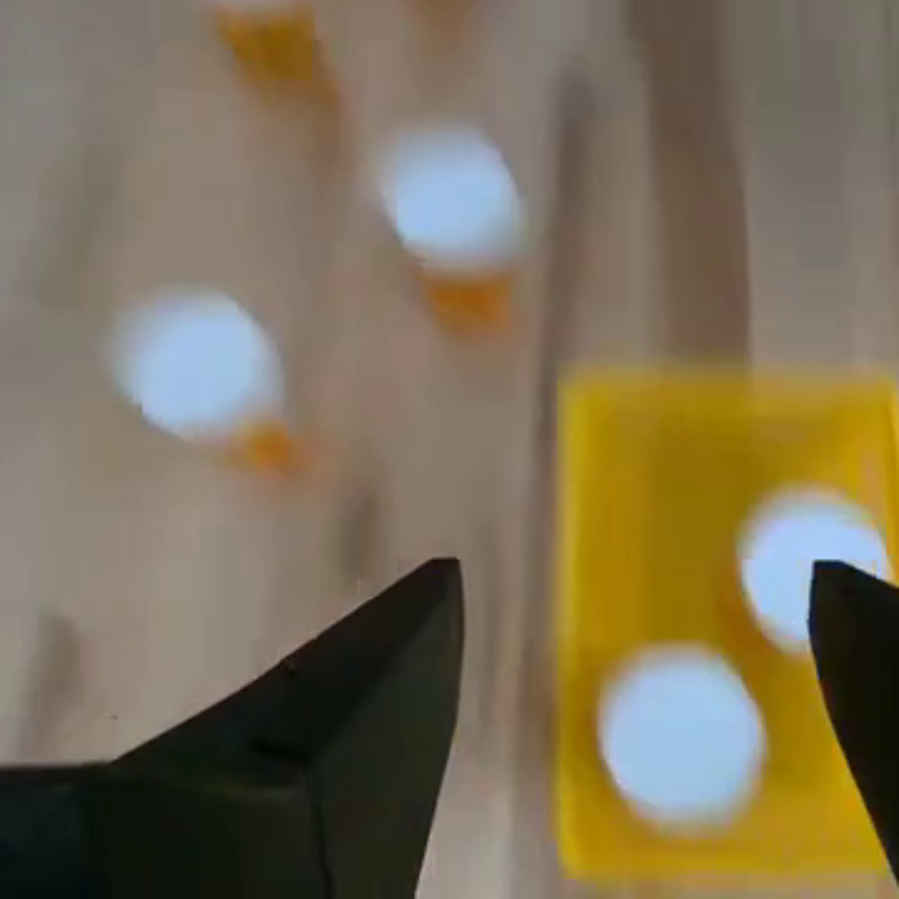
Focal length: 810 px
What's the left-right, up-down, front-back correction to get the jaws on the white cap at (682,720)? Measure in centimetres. 2.1 right; 9.7 down; 9.3 forward
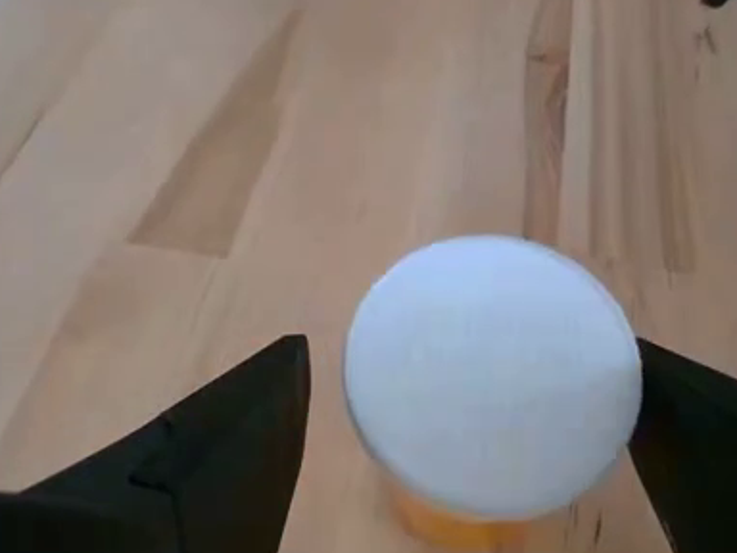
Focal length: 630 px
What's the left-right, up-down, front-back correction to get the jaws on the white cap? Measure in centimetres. 0.2 right; 0.7 up; 1.2 back
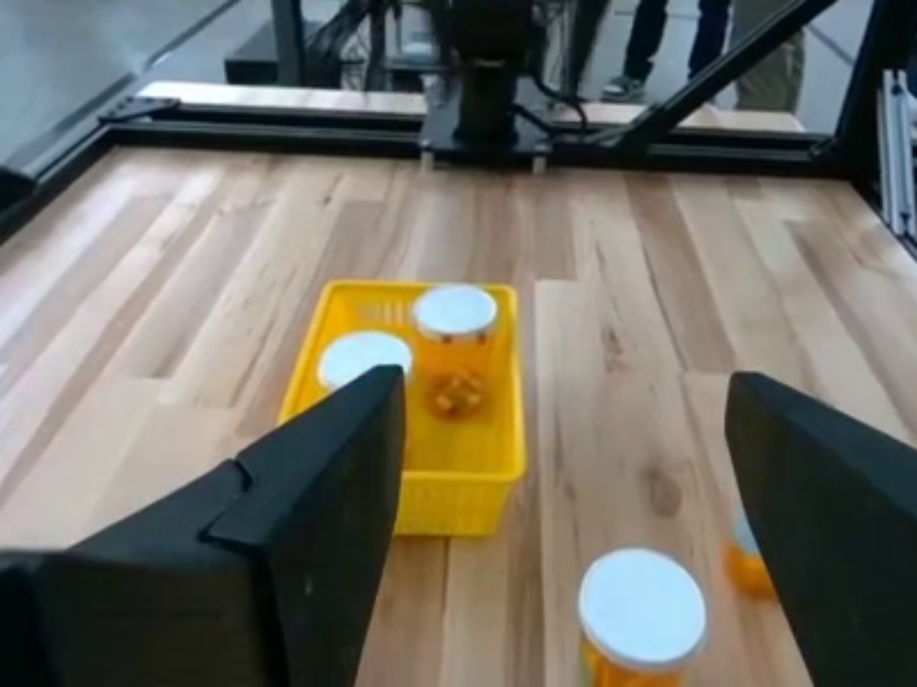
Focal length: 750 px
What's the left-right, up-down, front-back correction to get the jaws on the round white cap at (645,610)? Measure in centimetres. 3.8 right; 14.4 down; 11.1 forward
